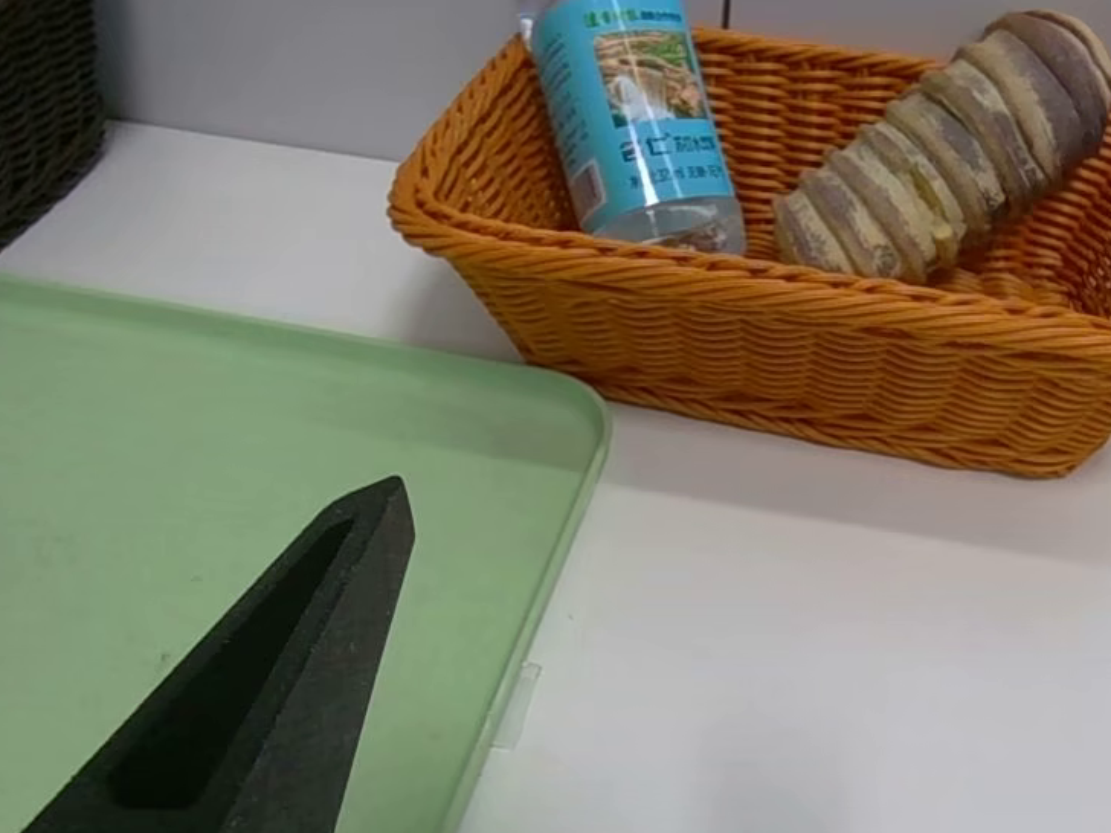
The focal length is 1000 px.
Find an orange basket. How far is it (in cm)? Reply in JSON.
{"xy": [972, 371], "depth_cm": 32.6}
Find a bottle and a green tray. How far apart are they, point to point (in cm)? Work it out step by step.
Bottle: pixel (612, 51), depth ≈ 36.8 cm
Green tray: pixel (29, 463), depth ≈ 35.5 cm
Offset in the image plane ≈ 26.0 cm
Depth offset = 36.8 - 35.5 = 1.3 cm
Distance = √(offset in the image plane² + depth offset²) = √(26.0² + 1.3²) = 26.0 cm
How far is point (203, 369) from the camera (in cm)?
39.7
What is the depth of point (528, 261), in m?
0.311
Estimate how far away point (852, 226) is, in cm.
39.0
